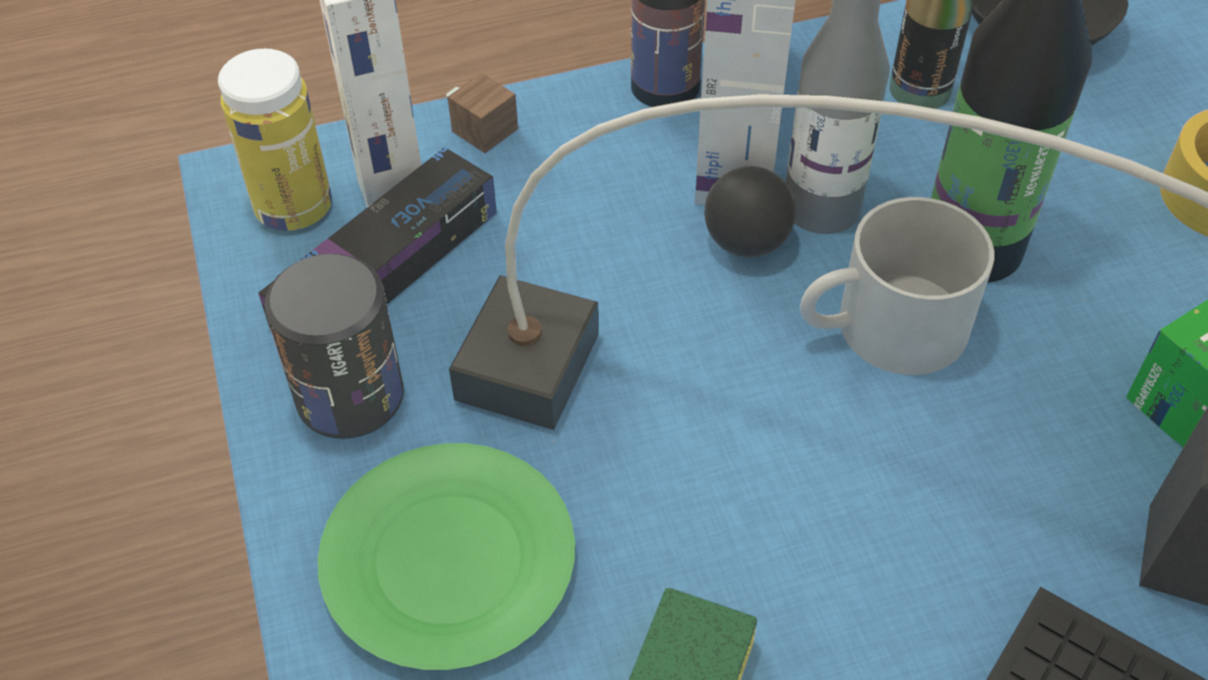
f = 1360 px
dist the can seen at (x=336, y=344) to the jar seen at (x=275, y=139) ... 0.20 meters.
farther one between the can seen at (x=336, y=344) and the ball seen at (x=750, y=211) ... The ball.
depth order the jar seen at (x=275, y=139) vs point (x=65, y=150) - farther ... Point (x=65, y=150).
